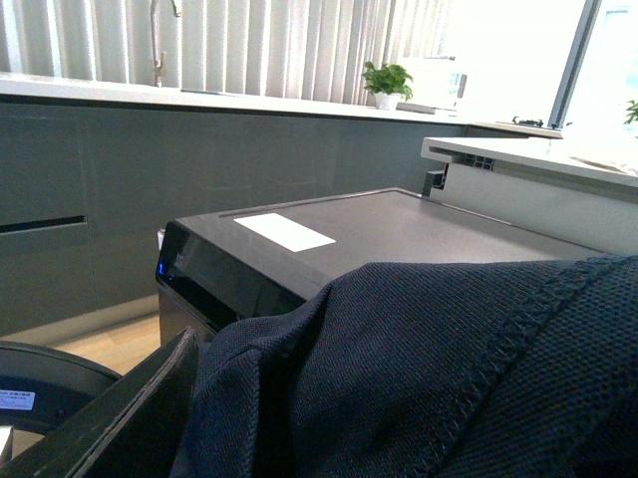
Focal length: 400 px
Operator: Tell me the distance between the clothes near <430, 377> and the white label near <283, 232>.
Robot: 456mm
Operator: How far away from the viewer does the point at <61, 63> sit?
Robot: 1638mm
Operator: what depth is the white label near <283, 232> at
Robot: 518mm
